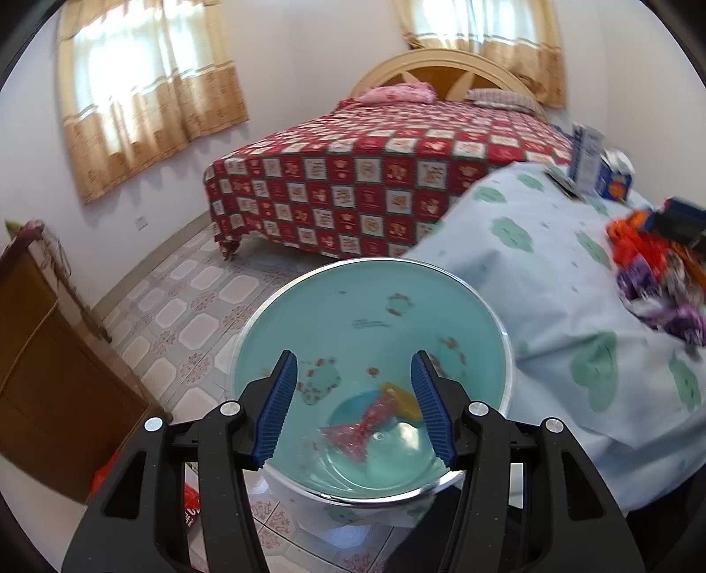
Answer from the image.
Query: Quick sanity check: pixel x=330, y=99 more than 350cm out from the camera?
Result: no
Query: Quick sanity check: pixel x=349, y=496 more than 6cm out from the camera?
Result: yes
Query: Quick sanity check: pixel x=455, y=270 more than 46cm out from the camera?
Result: no
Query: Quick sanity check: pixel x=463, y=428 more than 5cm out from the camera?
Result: yes
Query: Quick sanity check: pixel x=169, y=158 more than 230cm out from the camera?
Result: no
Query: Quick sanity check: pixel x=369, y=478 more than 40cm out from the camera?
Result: no
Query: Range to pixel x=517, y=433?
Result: approximately 6.5cm
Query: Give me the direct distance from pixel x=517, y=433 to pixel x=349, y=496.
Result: approximately 10.2cm
